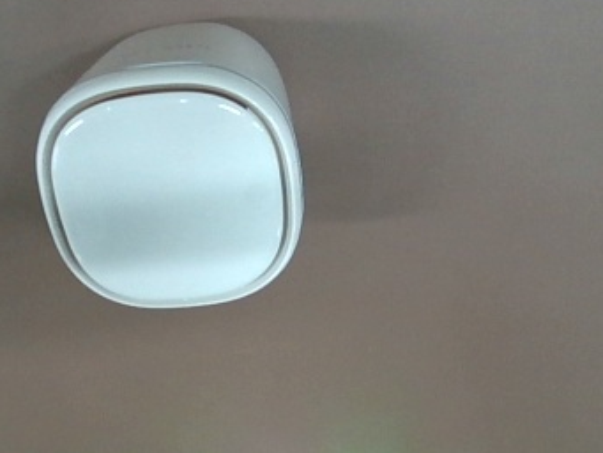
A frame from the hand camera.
### Point to the closed trash can, then give the depth in inches. Answer "NOT_FOUND" if you can't see it.
(172, 167), 13.0 inches

### If I drew a straight line from the point at (496, 331) to the point at (195, 250), how long would it be? Tell me briefly.
Approximately 12.2 inches.

